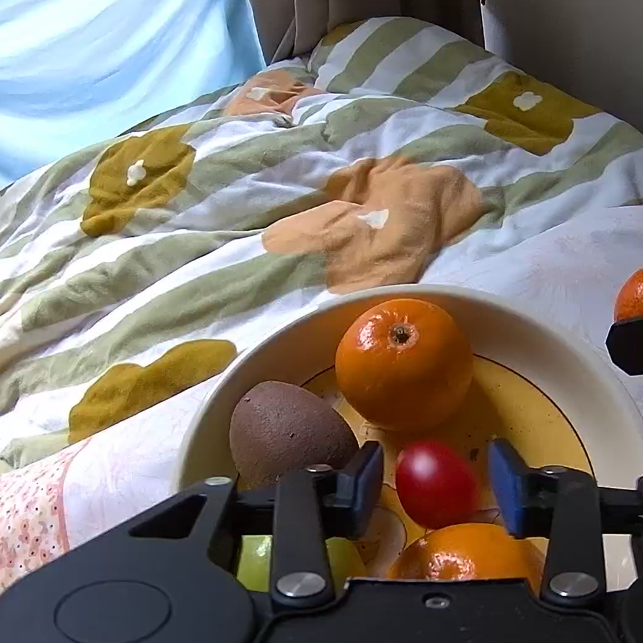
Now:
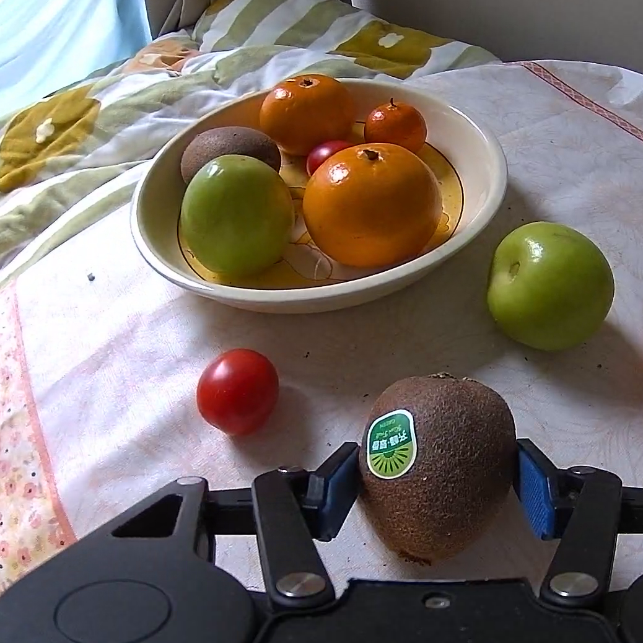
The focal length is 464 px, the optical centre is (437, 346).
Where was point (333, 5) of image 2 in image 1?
[462, 48]
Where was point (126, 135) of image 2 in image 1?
[221, 198]
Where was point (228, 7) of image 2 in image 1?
[346, 39]
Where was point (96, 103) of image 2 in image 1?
[191, 152]
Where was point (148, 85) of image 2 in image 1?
[248, 137]
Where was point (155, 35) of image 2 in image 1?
[268, 61]
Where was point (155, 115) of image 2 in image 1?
[254, 178]
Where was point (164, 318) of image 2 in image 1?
hidden
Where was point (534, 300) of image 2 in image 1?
out of view
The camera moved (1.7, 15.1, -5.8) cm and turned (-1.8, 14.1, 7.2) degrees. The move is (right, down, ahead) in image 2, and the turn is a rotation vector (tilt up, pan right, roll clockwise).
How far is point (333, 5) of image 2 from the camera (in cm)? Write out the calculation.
Same point in image 1: (462, 48)
Lens distortion: too large to triangulate
Estimated depth ≈ 81.9 cm
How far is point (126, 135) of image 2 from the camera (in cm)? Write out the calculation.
Same point in image 1: (221, 198)
Lens distortion: too large to triangulate
Estimated depth ≈ 55.6 cm
